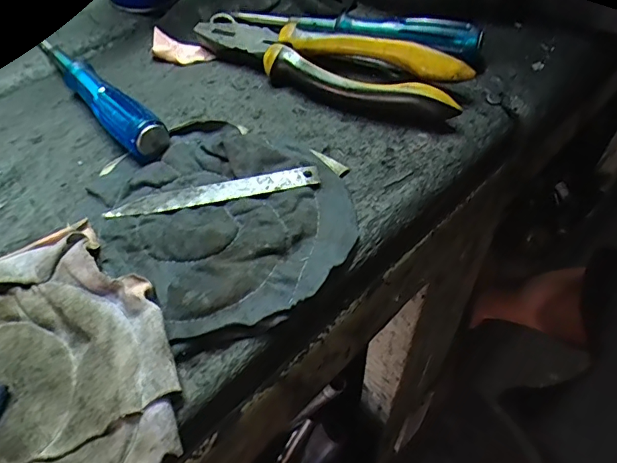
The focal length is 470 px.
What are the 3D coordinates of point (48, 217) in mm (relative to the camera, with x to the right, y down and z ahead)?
(-154, -9, 279)

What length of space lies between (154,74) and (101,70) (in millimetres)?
43

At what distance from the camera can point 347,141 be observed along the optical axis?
0.991 ft

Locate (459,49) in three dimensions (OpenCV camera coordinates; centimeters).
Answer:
(10.3, -12.3, 32.0)

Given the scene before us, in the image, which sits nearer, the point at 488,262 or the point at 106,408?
the point at 106,408

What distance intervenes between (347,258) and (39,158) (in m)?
0.214

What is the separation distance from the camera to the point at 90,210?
0.279 m

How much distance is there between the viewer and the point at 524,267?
99.4cm

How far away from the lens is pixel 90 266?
0.227m

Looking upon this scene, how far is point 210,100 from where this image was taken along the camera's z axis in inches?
13.14

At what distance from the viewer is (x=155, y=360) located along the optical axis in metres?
0.209

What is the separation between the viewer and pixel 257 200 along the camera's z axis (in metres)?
0.269

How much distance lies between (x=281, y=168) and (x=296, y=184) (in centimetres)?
1.5

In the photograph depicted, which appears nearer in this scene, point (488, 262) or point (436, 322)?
point (436, 322)

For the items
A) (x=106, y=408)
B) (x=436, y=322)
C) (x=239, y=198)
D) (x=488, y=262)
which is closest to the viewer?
(x=106, y=408)

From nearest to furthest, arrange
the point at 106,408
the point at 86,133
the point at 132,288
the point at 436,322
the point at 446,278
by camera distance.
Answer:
the point at 106,408
the point at 132,288
the point at 86,133
the point at 446,278
the point at 436,322

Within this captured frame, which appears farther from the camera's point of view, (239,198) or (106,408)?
(239,198)

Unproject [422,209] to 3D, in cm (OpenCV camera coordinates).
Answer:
(6.7, -1.3, 27.6)

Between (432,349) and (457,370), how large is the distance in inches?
20.90

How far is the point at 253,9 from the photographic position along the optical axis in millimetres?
385

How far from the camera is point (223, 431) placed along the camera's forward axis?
0.762 feet

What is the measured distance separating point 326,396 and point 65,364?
1.053 ft

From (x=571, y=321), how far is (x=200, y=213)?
51.6 centimetres
